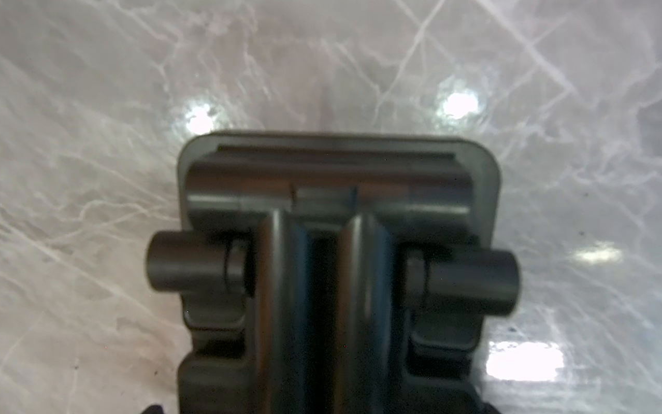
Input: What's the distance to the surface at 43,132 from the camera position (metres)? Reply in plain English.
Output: The distance between the lens and the surface at 43,132 is 0.086 m.
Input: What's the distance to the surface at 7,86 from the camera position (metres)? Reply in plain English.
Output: The distance between the lens and the surface at 7,86 is 0.084 m.
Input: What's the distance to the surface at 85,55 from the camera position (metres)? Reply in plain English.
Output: The distance between the lens and the surface at 85,55 is 0.082 m.
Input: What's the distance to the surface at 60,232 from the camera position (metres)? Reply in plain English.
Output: The distance between the lens and the surface at 60,232 is 0.092 m.
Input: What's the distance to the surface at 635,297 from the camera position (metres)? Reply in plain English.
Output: The distance between the lens and the surface at 635,297 is 0.085 m.
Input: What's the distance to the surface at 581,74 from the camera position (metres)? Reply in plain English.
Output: The distance between the lens and the surface at 581,74 is 0.075 m.
